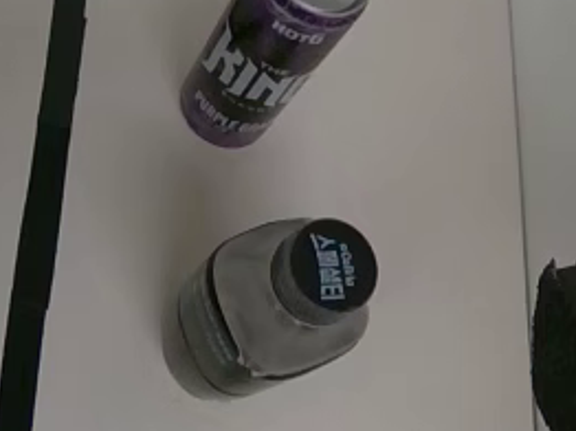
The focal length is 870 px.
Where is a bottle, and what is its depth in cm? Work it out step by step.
Pixel: (273, 308)
Edges: (244, 234), (298, 374)
Apparent size = √((298 − 244)² + (374 − 234)²) = 150 px
Real size ≈ 6.3 cm
Distance from the camera = focal length × real size ÷ apparent size = 870 × 6.3 ÷ 150 = 36.5 cm
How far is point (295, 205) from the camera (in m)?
0.53
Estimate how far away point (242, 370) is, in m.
0.38
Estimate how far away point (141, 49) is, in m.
0.52
